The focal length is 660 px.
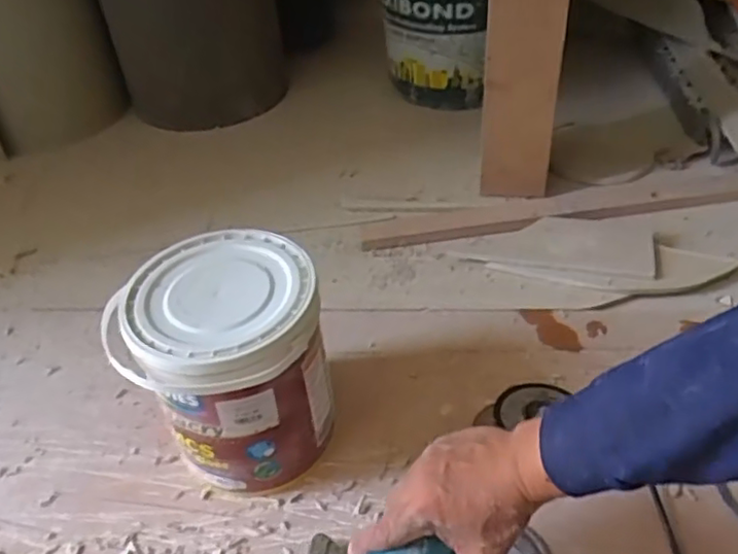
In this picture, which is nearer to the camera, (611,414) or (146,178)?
(611,414)

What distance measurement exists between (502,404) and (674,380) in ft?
1.195

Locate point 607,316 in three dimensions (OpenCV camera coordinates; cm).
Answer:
(29.6, 4.9, 82.4)

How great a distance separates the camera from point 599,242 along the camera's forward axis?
0.914 m

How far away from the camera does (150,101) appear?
4.652 ft

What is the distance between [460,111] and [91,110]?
727 millimetres

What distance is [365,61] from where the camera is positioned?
5.049 ft

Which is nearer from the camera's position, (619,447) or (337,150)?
(619,447)

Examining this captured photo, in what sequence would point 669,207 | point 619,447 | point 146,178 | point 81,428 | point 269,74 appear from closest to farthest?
point 619,447, point 81,428, point 669,207, point 146,178, point 269,74

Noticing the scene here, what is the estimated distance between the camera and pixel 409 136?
122.6 cm

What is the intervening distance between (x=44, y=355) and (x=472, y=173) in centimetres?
67.1

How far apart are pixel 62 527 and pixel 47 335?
0.963ft

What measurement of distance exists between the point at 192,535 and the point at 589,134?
939 mm

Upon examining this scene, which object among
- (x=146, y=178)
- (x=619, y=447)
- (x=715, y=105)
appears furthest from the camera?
(x=146, y=178)

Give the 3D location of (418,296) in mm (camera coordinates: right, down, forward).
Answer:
(65, 25, 876)

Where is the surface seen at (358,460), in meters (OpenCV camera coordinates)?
(-0.011, 0.192, 0.694)

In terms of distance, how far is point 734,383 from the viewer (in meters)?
0.339

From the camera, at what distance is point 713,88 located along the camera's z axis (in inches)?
44.28

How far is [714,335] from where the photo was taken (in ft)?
1.179

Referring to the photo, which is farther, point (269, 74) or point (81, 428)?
point (269, 74)

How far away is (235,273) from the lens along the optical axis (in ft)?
2.027

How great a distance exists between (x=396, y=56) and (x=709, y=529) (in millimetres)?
942

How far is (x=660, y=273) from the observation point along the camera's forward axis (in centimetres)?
86.5
